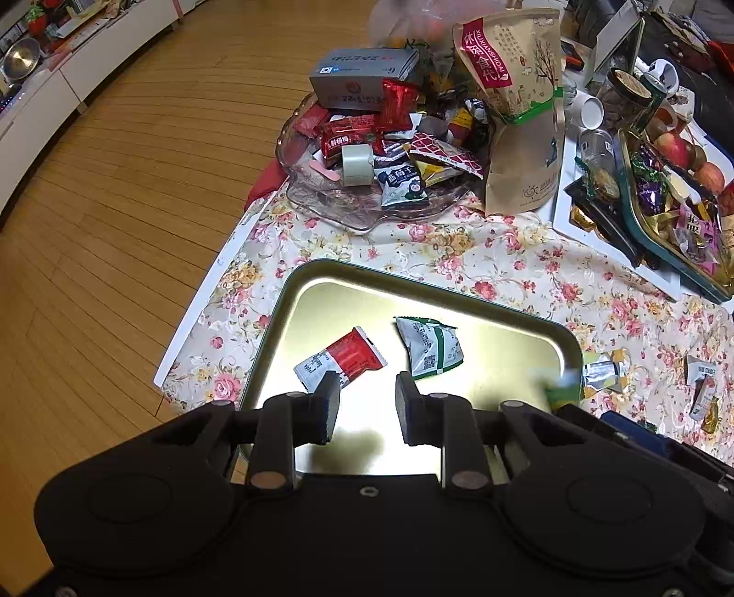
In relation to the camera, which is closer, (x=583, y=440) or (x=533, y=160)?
(x=583, y=440)

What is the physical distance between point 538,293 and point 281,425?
0.338 metres

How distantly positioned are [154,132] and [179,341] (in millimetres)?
946

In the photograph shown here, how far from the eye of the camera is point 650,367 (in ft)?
1.023

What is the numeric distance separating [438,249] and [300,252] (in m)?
0.145

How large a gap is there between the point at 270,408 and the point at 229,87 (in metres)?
1.202

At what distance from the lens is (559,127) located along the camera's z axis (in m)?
0.335

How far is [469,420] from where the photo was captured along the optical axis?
0.086m

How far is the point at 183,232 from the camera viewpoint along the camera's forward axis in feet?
2.379

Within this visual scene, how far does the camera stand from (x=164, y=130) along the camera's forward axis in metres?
0.862

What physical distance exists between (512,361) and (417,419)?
0.251 m

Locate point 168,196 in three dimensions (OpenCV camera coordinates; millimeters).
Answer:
(-535, -273, 764)

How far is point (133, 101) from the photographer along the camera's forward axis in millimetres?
954

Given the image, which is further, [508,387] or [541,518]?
[508,387]

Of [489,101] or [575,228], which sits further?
[575,228]

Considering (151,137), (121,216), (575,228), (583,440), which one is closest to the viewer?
(583,440)

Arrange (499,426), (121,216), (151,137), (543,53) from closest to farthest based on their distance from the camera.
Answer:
(499,426) → (543,53) → (121,216) → (151,137)

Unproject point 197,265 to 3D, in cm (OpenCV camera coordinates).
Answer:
(-39.0, -7.7, 69.6)

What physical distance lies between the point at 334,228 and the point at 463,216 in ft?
0.475

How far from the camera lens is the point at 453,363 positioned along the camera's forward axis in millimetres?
312

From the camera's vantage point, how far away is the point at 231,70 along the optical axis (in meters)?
0.962

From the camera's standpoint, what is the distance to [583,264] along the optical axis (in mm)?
347

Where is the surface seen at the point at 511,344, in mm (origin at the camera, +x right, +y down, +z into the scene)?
(143, 46, 325)
